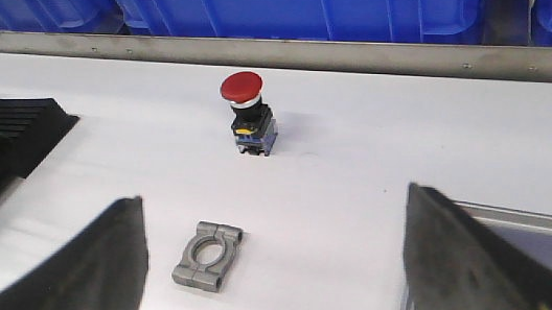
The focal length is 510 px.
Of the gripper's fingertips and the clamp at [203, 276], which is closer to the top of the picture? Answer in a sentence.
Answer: The gripper's fingertips are closer to the top edge than the clamp at [203, 276].
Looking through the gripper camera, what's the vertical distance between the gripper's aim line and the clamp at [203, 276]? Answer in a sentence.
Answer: To bring the jaws onto the clamp at [203, 276] vertically in the wrist view, the gripper should travel 19.4cm down.
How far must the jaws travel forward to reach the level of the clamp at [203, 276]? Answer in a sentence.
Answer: Ignoring sideways offset, the clamp at [203, 276] is ahead of the fingertips along the gripper's pointing direction by 21.3cm.
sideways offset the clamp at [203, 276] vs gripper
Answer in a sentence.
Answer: The left/right gap between the gripper fingers and the clamp at [203, 276] measures 5.0cm to the left.
